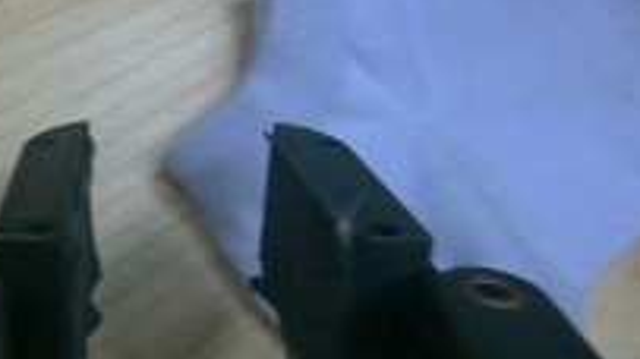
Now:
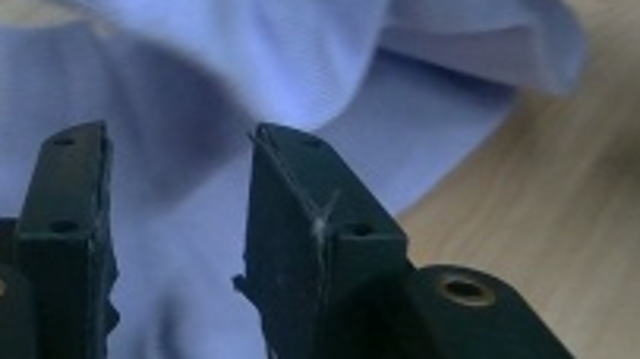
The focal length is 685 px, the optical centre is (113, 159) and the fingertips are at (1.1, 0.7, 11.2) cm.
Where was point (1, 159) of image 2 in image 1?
[276, 69]
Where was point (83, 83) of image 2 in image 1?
out of view
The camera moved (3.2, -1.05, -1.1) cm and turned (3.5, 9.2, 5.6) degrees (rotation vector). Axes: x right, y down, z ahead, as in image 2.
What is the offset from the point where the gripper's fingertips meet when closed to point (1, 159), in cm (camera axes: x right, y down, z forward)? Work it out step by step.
Match in image 1: (276, 69)
Lens distortion: small
Corrected for the turn = (276, 69) rotated by (-3.5, -9.2, -5.6) degrees = (155, 103)
Parallax in x = 155 - 1 = 154 px
Pixels from centre = 155 - 113 = 42 px
Depth = (focal length * move right - pixels from centre * move ahead) / parallax = (685 * 3.2 - 42 * (-1.1)) / 154 = (2192 - (-46.2)) / 154 = 2238.2 / 154 = 14.5 cm
Right of the camera = (x - centre x) * depth / focal length = (1 - 113) * 14.5 / 685 = -2.4 cm
Down from the camera = (y - centre y) * depth / focal length = (159 - 159) * 14.5 / 685 = 0.0 cm
Offset = (right, down, depth) - fingertips = (-2.4, 0.0, 14.5) - (1.1, 0.7, 11.2) = (-3.5, -0.7, 3.3) cm
If I closed now, would that point be between the fingertips? no
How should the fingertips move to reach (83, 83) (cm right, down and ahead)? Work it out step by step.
Match in image 1: out of view, so can't triangulate
Estimated depth: about 16.0 cm
Right of the camera = (x - centre x) * depth / focal length = (83 - 113) * 16.0 / 685 = -0.7 cm
Down from the camera = (y - centre y) * depth / focal length = (83 - 159) * 16.0 / 685 = -1.8 cm
Offset = (right, down, depth) - fingertips = (-0.7, -1.8, 16.0) - (1.1, 0.7, 11.2) = (-1.8, -2.5, 4.8) cm
If I closed now, would that point be between the fingertips? no
